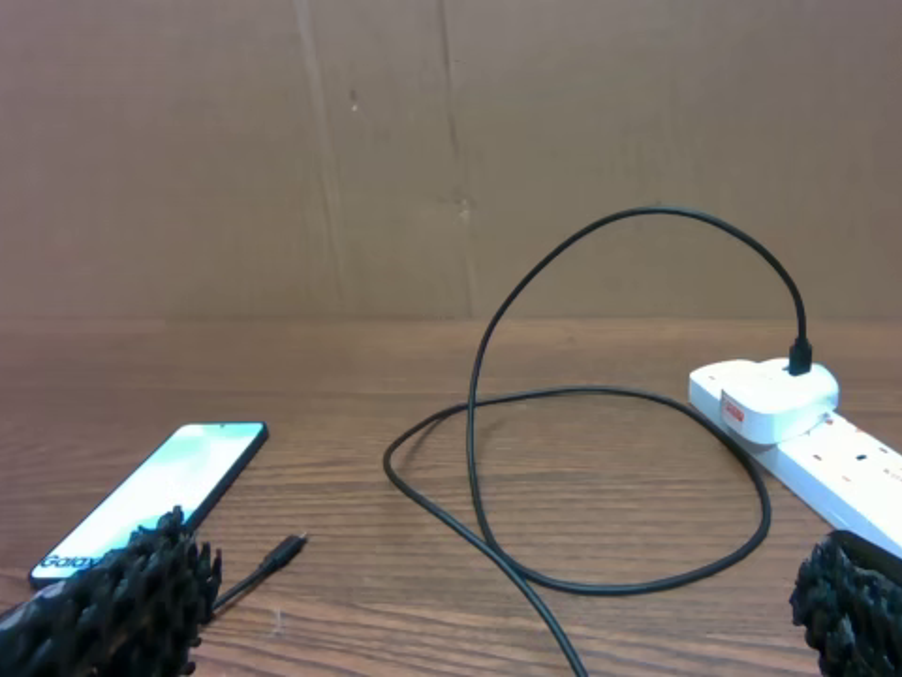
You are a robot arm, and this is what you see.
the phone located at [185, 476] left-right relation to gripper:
left
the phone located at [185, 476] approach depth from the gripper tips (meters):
0.271
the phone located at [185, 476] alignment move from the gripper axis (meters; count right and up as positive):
-0.237, -0.194
